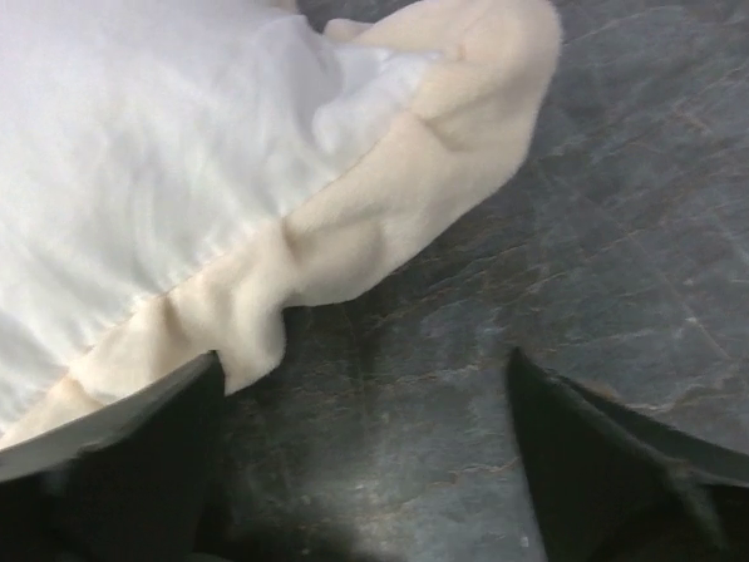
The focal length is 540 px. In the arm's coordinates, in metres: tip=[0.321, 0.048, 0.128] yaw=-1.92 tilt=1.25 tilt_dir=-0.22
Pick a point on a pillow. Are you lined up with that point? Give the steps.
Pillow: pixel (142, 172)
Where the gripper would land if it went straight down: (463, 417)
Gap right in the picture ≈ -0.066 m
Gap up in the picture ≈ 0.061 m
Picture right, in the arm's axes = (cos(yaw), sin(yaw)) = (cos(-1.92), sin(-1.92)) = (-0.342, -0.940)
Picture up, in the arm's axes = (-sin(yaw), cos(yaw)) = (0.940, -0.342)
Move = gap right × picture right + gap up × picture up = -0.066 × (-0.342, -0.940) + 0.061 × (0.940, -0.342) = (0.080, 0.041) m
Goal = tip + move = (0.321, 0.048) + (0.080, 0.041) = (0.401, 0.089) m
Distance to move = √(0.080² + 0.041²) = 0.090 m
Lined up (within 0.02 m)? 0.090 ≥ 0.02, so no
